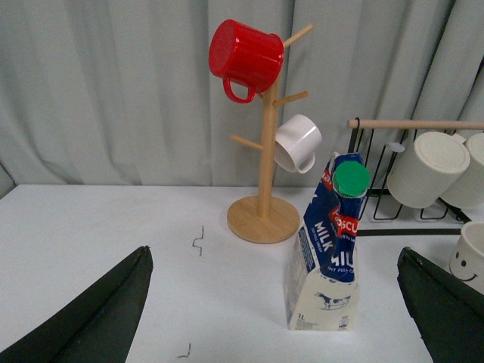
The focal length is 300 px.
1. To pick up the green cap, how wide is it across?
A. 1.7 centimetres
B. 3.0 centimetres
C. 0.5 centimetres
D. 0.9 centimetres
B.
